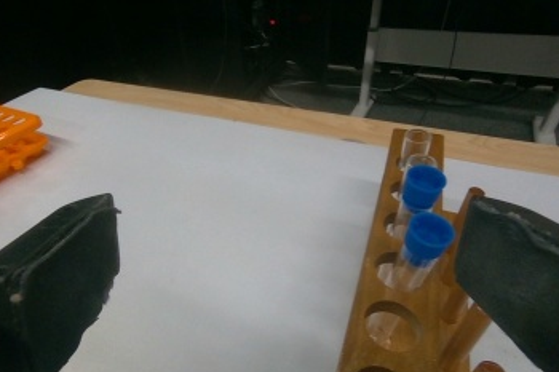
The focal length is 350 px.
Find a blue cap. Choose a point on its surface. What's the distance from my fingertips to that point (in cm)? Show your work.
Where the fingertips would meet: at (277, 214), depth: about 11.2 cm
Blue cap: at (430, 233), depth: about 13.7 cm
Ahead = object depth - fingertip depth = 13.7 - 11.2 = 2.5 cm
Right of the fingertips: about 6.3 cm
Down from the fingertips: about 1.0 cm
Total distance = sqrt(ahead^2 + right^2 + down^2) = sqrt(2.5^2 + 6.3^2 + 1.0^2) = 6.9 cm
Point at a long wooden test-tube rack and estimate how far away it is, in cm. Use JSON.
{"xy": [440, 328], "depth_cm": 14.1}
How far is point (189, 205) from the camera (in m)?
0.340
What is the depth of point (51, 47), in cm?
123.6
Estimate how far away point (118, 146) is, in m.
0.438
